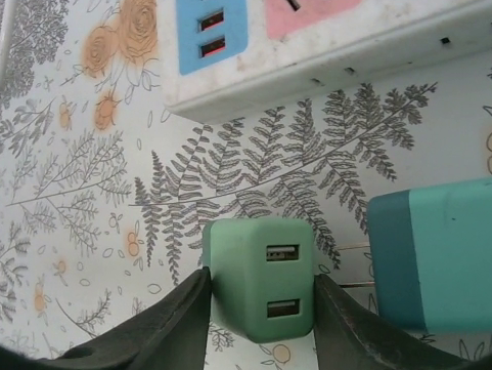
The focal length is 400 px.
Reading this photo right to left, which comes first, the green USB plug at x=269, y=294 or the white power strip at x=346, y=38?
the white power strip
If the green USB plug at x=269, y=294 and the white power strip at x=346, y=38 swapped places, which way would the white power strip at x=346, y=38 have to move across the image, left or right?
left
